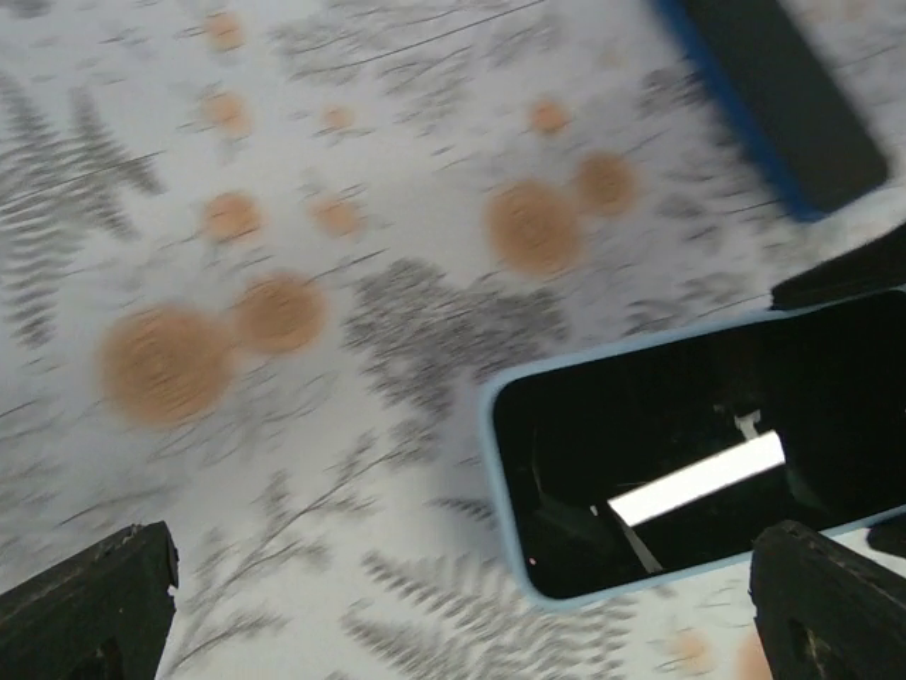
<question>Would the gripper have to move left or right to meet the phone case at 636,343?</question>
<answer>Right.</answer>
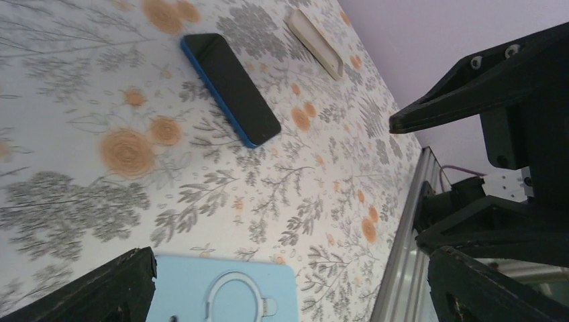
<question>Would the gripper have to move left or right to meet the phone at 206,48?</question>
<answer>Left.</answer>
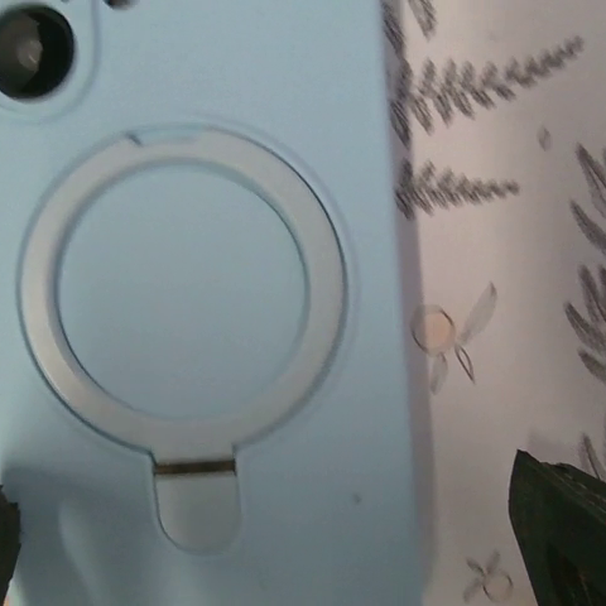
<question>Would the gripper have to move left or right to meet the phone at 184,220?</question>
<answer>Left.</answer>
